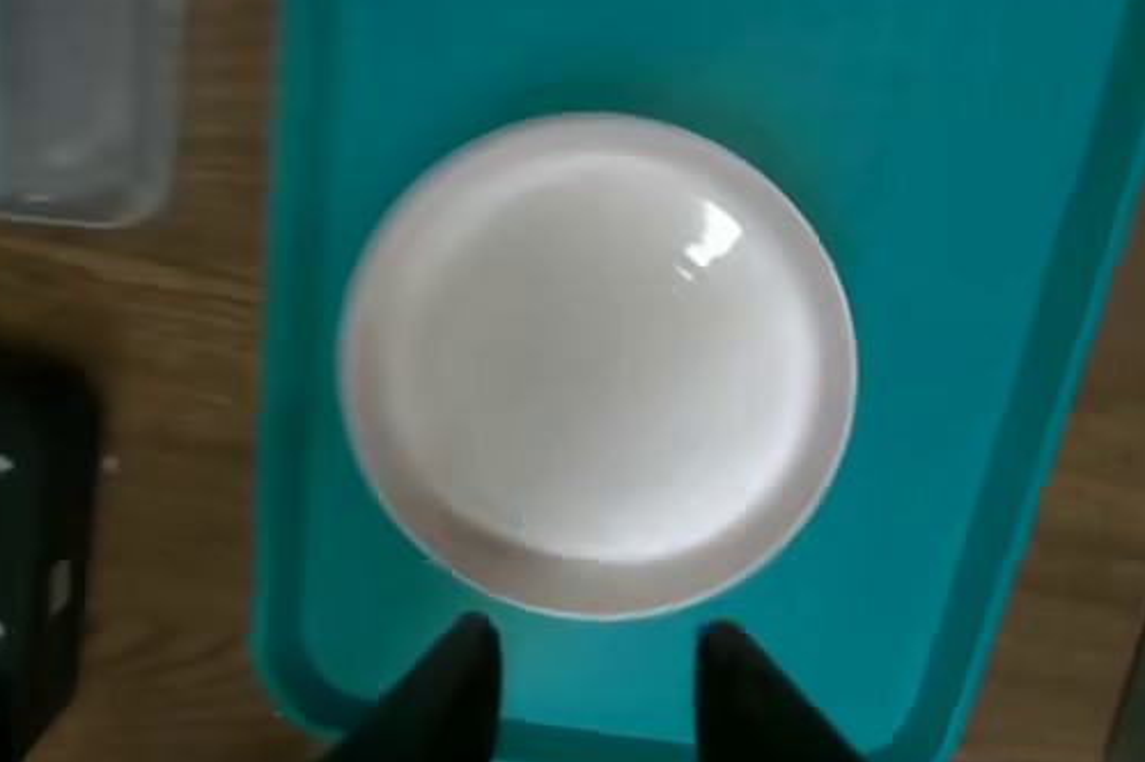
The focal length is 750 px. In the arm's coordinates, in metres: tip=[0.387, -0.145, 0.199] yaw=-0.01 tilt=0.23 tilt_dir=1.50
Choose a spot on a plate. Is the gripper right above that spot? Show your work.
Plate: at (600, 363)
Going straight down, the gripper lands at: (592, 359)
Offset right in the picture ≈ 0.003 m
Offset up in the picture ≈ -0.002 m
Picture right, in the arm's axes = (cos(yaw), sin(yaw)) = (cos(-0.01), sin(-0.01)) = (1.000, -0.010)
Picture up, in the arm's axes = (-sin(yaw), cos(yaw)) = (0.010, 1.000)
Move = offset right * picture right + offset up * picture up = 0.003 * (1.000, -0.010) + (-0.002) * (0.010, 1.000) = (0.003, -0.002) m
Target = tip + move = (0.387, -0.145) + (0.003, -0.002) = (0.390, -0.147) m
Length of the move = sqrt(0.003^2 + (-0.002)^2) = 0.004 m
Lined up (within 0.02 m)? 0.004 < 0.02, so yes
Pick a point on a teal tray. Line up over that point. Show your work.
Teal tray: at (1013, 249)
Going straight down, the gripper lands at: (592, 359)
Offset right in the picture ≈ 0.161 m
Offset up in the picture ≈ 0.044 m
Picture right, in the arm's axes = (cos(yaw), sin(yaw)) = (cos(-0.01), sin(-0.01)) = (1.000, -0.010)
Picture up, in the arm's axes = (-sin(yaw), cos(yaw)) = (0.010, 1.000)
Move = offset right * picture right + offset up * picture up = 0.161 * (1.000, -0.010) + 0.044 * (0.010, 1.000) = (0.161, 0.042) m
Target = tip + move = (0.387, -0.145) + (0.161, 0.042) = (0.548, -0.103) m
Length of the move = sqrt(0.161^2 + 0.042^2) = 0.166 m
Lined up to begin with (within 0.02 m)? 0.166 >= 0.02, so no
